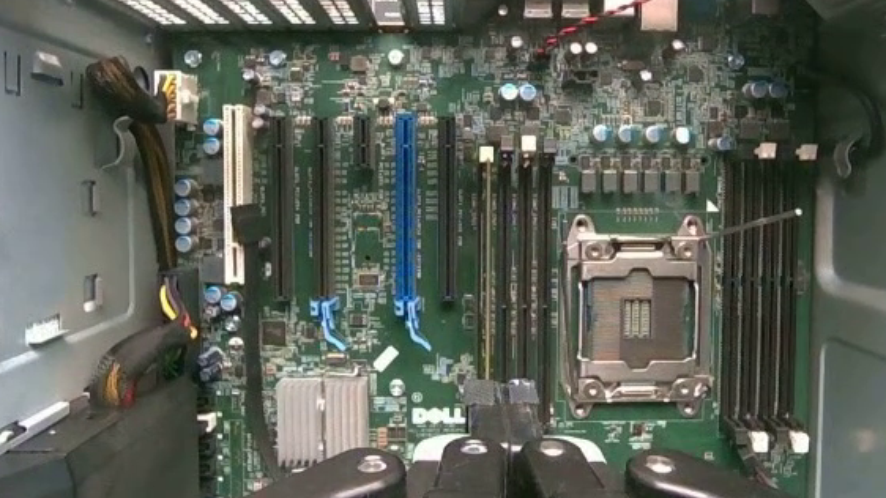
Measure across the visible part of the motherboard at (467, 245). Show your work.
Actual size ≈ 31.8 cm
Opposite edges: (179, 249), (810, 241)
Size in pixels = sqrt((810 - 179)^2 + (249 - 241)^2) = 631 px
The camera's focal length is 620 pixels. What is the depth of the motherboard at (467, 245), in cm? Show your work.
Depth = focal length * actual size / size in pixels = 620 * 31.8 / 631 = 31.2 cm
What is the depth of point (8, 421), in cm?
20.3
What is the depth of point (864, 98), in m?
0.275
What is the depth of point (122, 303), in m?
0.276
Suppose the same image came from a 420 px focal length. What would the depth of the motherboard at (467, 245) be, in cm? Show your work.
Depth = focal length * actual size / size in pixels = 420 * 31.8 / 631 = 21.2 cm
